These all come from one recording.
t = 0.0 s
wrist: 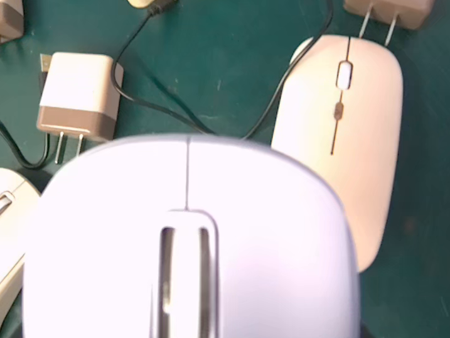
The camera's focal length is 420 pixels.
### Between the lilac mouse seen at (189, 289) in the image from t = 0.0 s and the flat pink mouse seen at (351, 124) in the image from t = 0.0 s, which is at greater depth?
the flat pink mouse

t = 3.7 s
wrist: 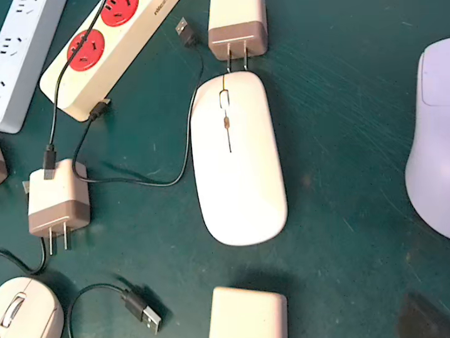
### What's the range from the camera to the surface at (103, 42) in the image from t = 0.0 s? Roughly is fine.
26 centimetres

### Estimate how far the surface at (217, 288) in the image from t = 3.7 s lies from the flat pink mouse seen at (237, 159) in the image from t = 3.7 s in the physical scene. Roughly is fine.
7 centimetres

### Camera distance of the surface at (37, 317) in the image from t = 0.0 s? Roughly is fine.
7 centimetres

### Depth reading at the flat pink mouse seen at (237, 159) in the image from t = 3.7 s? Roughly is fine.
28 centimetres

